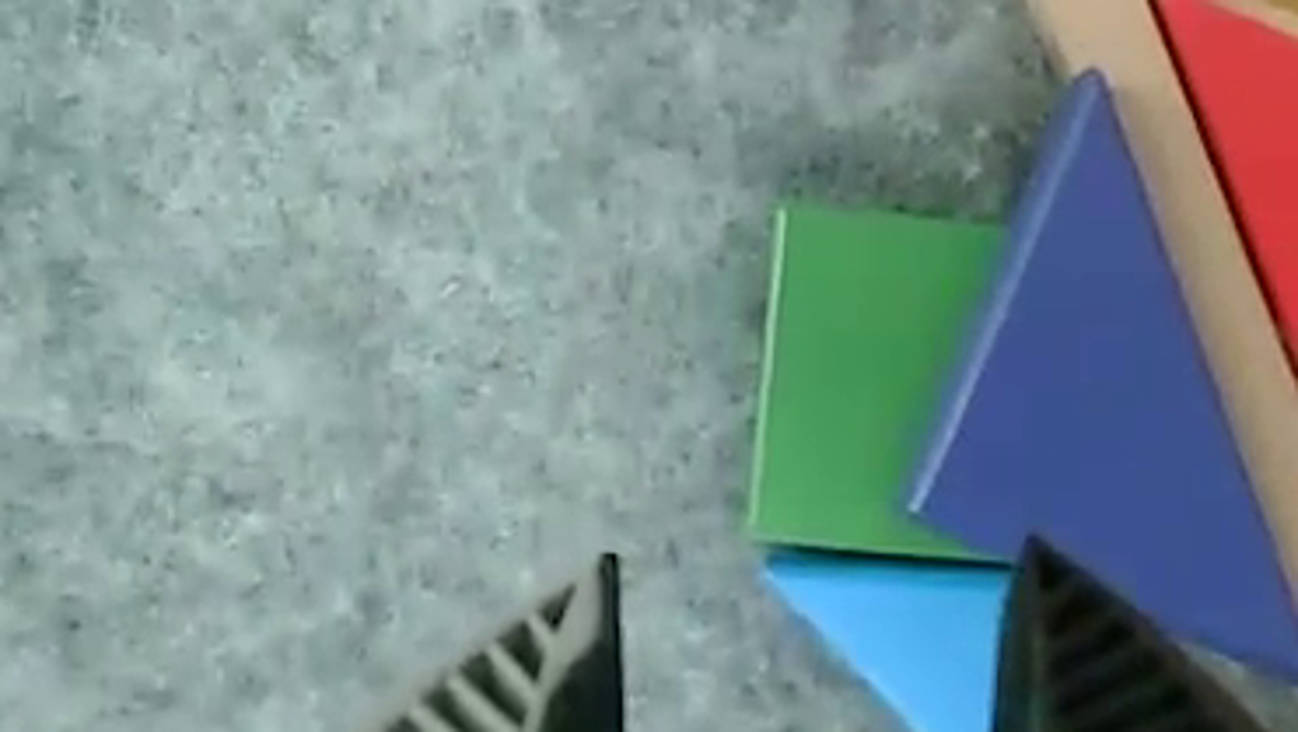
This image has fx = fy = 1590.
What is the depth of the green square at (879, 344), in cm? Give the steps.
Real size ≈ 3.5 cm
Endpoints: (862, 552), (891, 214)
Size in pixels = sqrt((891 - 862)^2 + (552 - 214)^2) = 339 px
Depth = focal length * real size / size in pixels = 1590 * 3.5 / 339 = 16.4 cm
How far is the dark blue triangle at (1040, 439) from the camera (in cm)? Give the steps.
Real size ≈ 3.1 cm
Endpoints: (915, 485), (1211, 378)
Size in pixels = sqrt((1211 - 915)^2 + (485 - 378)^2) = 315 px
Depth = focal length * real size / size in pixels = 1590 * 3.1 / 315 = 15.6 cm
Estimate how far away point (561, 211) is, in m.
0.178
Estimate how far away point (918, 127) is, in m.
0.174
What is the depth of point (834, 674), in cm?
17.2
